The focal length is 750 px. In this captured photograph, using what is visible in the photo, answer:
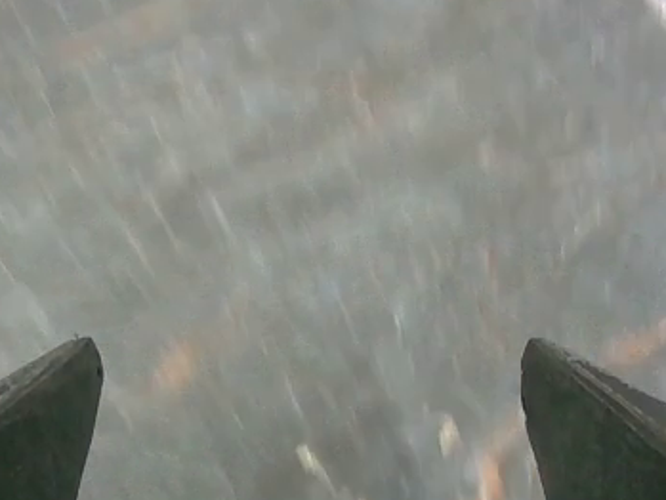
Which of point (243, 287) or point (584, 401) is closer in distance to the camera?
point (584, 401)

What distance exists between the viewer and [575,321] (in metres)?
0.28

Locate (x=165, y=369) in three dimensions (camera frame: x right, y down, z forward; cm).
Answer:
(-5.9, 4.2, 25.9)

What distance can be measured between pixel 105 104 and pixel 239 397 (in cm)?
15.0

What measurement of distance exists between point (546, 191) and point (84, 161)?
0.630 feet

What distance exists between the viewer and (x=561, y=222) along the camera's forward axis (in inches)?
11.96

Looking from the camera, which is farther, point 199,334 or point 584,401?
point 199,334

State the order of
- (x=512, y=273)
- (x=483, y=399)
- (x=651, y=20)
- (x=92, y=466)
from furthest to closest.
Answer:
(x=651, y=20) → (x=512, y=273) → (x=483, y=399) → (x=92, y=466)

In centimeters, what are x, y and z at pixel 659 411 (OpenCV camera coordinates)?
(4.6, 2.3, 10.5)

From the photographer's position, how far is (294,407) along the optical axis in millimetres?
254

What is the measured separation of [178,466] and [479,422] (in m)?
0.10

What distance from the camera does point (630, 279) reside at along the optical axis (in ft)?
0.95

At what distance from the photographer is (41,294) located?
0.27 meters

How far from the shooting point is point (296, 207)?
0.984 ft

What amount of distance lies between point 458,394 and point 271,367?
0.07 metres

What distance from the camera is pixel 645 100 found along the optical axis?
1.132ft

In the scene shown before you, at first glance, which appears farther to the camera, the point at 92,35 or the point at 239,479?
the point at 92,35

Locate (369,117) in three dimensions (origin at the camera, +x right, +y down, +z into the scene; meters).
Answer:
(0.016, -0.058, 0.329)

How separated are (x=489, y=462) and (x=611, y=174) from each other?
142 millimetres

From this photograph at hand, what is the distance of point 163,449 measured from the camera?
24.4 centimetres

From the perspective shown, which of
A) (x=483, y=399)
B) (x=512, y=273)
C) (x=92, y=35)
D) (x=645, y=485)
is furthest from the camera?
(x=92, y=35)

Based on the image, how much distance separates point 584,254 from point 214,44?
190 mm

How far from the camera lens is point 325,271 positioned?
0.933 ft
